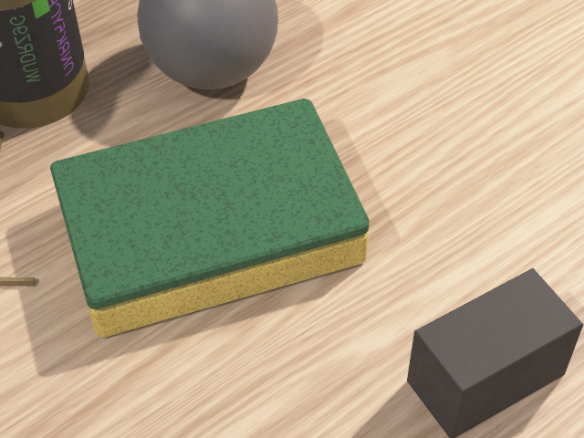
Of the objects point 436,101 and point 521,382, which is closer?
point 521,382

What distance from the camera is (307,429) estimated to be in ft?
1.202

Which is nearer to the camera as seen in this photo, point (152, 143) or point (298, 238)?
point (298, 238)

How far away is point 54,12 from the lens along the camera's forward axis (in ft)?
1.361

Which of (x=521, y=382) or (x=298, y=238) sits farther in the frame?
(x=298, y=238)

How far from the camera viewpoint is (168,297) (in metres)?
0.380

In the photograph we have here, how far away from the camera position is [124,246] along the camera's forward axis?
382 millimetres

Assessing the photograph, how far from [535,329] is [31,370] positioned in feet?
0.558

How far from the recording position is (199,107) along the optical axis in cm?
45.6

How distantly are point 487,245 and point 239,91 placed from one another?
124 mm

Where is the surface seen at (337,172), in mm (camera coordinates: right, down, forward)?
(16, -17, 402)

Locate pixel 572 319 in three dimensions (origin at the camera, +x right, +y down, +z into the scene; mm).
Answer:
(90, 32, 353)

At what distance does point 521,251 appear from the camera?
1.346 feet

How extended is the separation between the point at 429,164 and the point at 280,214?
77 mm

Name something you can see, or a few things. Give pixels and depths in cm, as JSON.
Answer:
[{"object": "sponge", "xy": [208, 215], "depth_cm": 39.0}]

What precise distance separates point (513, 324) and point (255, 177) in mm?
108

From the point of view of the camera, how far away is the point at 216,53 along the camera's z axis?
425 millimetres

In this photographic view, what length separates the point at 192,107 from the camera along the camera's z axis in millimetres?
456
